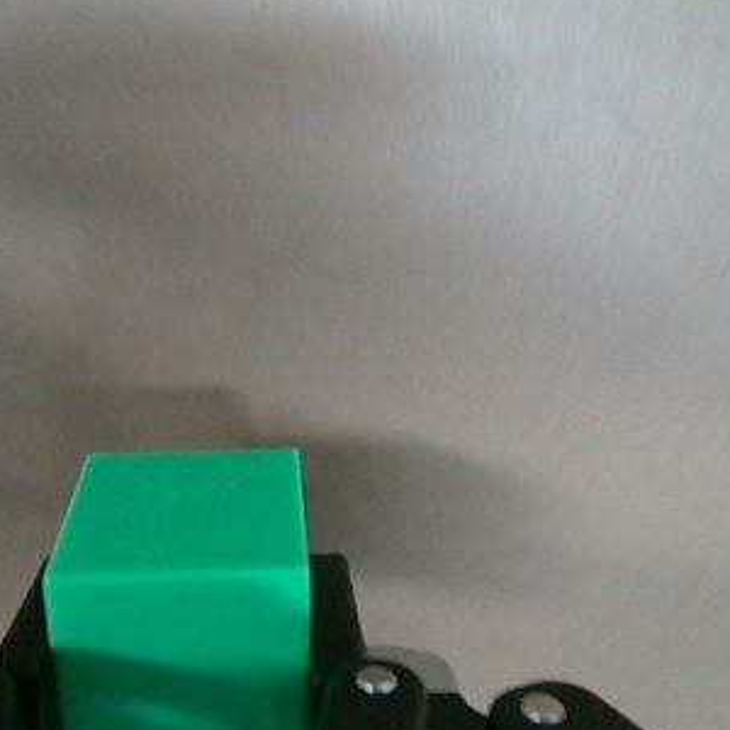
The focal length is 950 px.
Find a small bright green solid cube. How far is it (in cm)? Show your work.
Pixel: (178, 575)
Endpoints: (50, 621), (310, 614)
Size in the image = √((310 - 50)² + (621 - 614)²) = 260 px
Physical size ≈ 3.5 cm
Depth = focal length · physical size / size in the image = 950 · 3.5 / 260 = 12.8 cm
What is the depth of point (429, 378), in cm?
17.9
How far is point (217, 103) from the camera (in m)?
0.170
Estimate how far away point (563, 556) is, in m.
0.186
